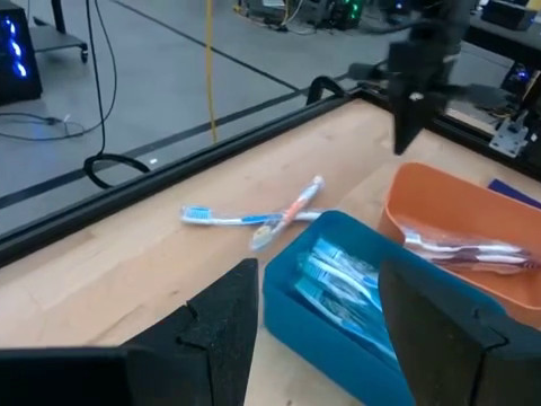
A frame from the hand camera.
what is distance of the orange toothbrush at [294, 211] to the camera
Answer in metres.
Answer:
roughly 0.438 metres
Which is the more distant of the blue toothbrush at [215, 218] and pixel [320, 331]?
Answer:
the blue toothbrush at [215, 218]
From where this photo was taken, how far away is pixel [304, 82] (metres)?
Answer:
roughly 3.162 metres
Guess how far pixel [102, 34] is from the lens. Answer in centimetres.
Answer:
roughly 315.9 centimetres
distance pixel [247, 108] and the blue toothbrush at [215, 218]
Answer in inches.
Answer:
roughly 90.0 inches
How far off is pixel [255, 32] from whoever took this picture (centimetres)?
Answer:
roughly 408.4 centimetres
